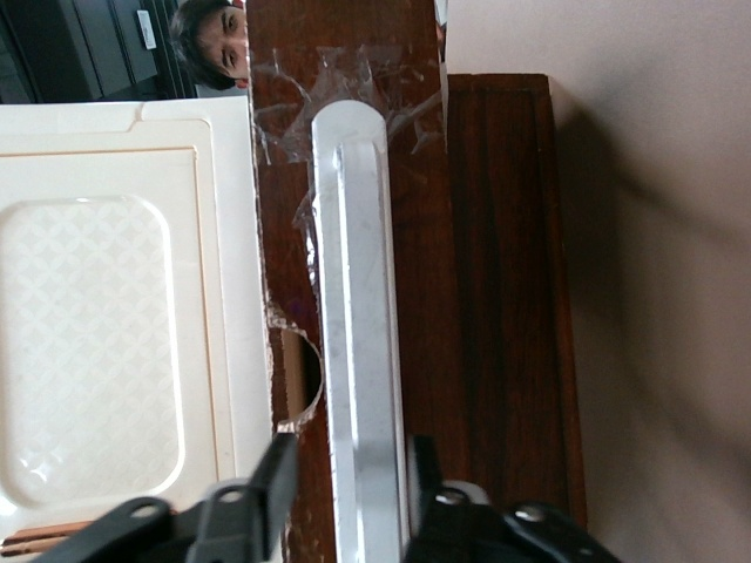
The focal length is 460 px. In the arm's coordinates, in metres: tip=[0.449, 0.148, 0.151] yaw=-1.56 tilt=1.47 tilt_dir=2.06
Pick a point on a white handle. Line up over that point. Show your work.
White handle: at (362, 353)
Spot straight below the gripper: (345, 433)
Error right in the picture ≈ -0.011 m, after correcting for the viewing angle (in raw pixels, the point is right of the landing spot)
Error up in the picture ≈ 0.029 m
Picture right, in the arm's axes = (cos(yaw), sin(yaw)) = (cos(-1.56), sin(-1.56)) = (0.011, -1.000)
Picture up, in the arm's axes = (-sin(yaw), cos(yaw)) = (1.000, 0.011)
Move = error right · picture right + error up · picture up = -0.011 · (0.011, -1.000) + 0.029 · (1.000, 0.011) = (0.029, 0.011) m
New position = tip + move = (0.449, 0.148) + (0.029, 0.011) = (0.478, 0.159) m
Length of the move = √(0.029² + 0.011²) = 0.031 m
Lined up already (within 0.02 m)? 0.031 ≥ 0.02, so no
